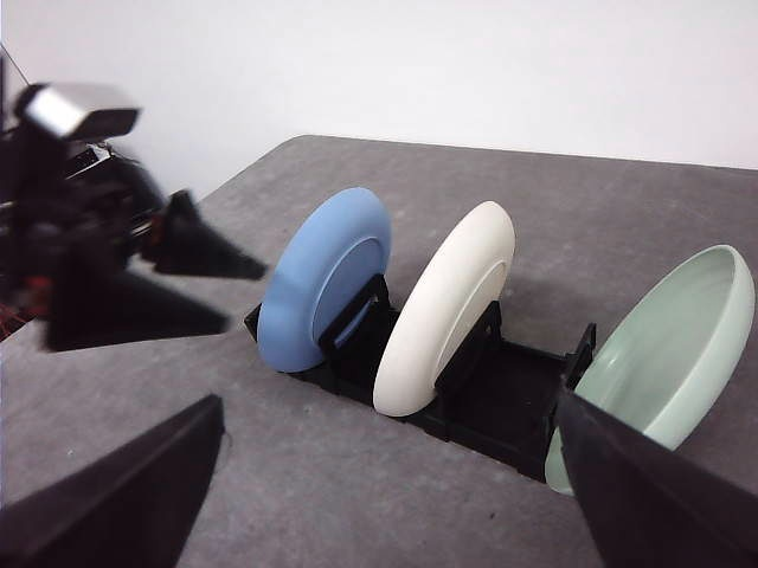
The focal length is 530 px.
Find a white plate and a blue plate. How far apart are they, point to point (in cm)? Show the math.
White plate: pixel (467, 271), depth ≈ 37.6 cm
Blue plate: pixel (340, 247), depth ≈ 46.8 cm
Difference in the image plane ≈ 10.0 cm
Depth difference = 46.8 - 37.6 = 9.2 cm
Total distance = √(difference in the image plane² + depth difference²) = √(10.0² + 9.2²) = 13.6 cm
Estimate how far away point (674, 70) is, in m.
0.63
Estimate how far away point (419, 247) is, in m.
0.71
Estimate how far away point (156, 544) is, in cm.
9.4
